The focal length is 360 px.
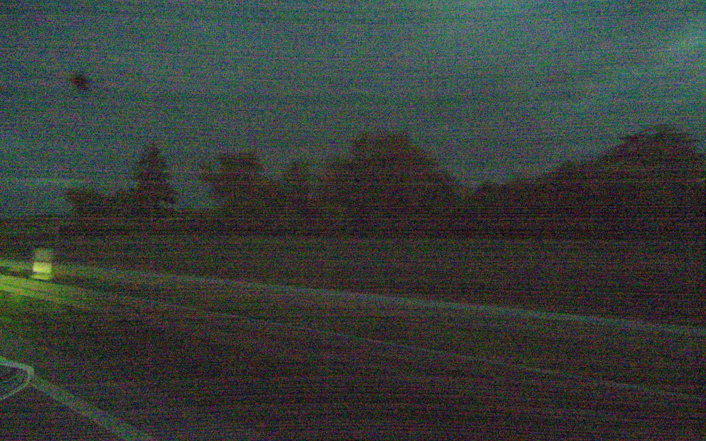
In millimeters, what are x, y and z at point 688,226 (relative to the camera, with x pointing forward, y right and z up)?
(26590, 24709, 14)

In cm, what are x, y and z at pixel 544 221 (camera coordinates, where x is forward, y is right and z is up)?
(3074, 1622, 45)

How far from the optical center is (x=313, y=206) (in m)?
50.3

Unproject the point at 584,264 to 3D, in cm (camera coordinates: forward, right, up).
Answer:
(1292, 829, -127)

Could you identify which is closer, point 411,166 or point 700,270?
point 700,270

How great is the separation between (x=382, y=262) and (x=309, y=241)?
16279 mm

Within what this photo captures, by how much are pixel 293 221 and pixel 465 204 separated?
2164 cm

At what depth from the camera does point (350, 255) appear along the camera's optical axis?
708 inches

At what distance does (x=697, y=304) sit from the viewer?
27.6 feet

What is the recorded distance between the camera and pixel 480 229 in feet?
109

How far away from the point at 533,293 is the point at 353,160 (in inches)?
1797

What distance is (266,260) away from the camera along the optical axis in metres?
17.7

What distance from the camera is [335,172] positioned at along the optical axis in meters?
52.7

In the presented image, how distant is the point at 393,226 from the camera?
139 ft

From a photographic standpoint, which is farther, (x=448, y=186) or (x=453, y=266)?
(x=448, y=186)

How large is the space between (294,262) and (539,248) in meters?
13.8

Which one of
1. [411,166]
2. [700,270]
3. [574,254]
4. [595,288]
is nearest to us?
[595,288]

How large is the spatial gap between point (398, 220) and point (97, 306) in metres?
37.7

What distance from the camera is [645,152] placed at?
40.7m

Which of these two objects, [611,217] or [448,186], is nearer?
[611,217]

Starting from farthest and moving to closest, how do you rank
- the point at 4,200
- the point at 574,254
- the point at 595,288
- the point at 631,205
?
the point at 631,205 → the point at 4,200 → the point at 574,254 → the point at 595,288

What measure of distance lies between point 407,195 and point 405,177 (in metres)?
2.16

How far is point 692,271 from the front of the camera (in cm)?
1103
